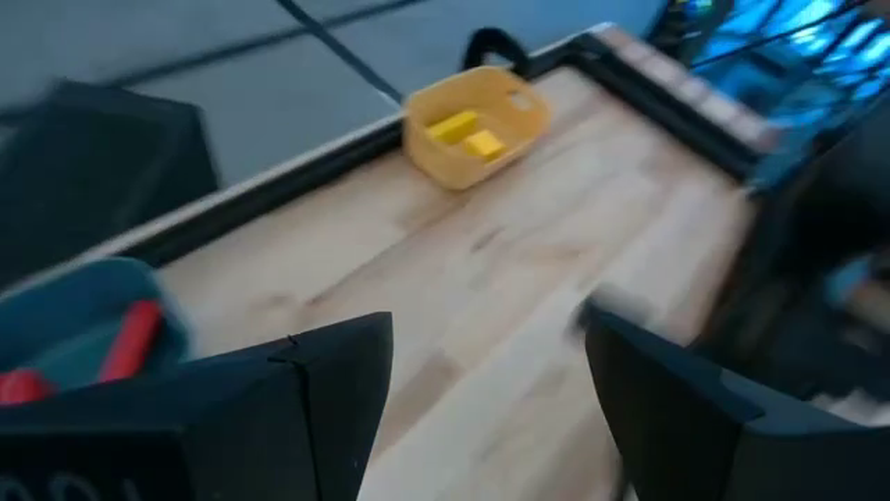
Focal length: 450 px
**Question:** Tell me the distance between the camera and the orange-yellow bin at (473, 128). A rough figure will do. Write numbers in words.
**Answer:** Fifty-one centimetres

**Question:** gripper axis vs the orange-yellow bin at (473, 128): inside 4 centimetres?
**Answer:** Yes

